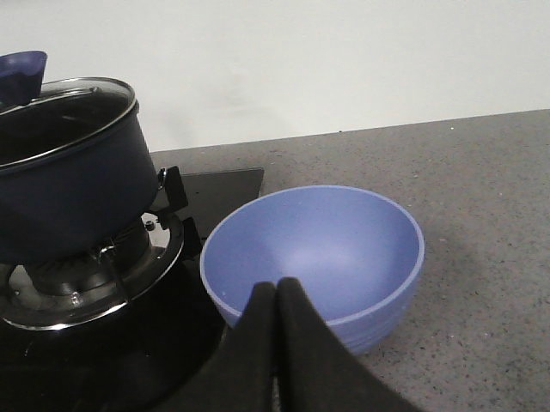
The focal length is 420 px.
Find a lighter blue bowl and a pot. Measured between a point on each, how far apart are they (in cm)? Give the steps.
Lighter blue bowl: at (352, 245), depth ≈ 34.9 cm
Pot: at (79, 179), depth ≈ 31.1 cm
Offset in the image plane ≈ 21.4 cm
Depth offset = 34.9 - 31.1 = 3.8 cm
Distance = √(offset in the image plane² + depth offset²) = √(21.4² + 3.8²) = 21.7 cm
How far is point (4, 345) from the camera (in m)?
0.342
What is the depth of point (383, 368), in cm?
28.0
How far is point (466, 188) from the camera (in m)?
0.447
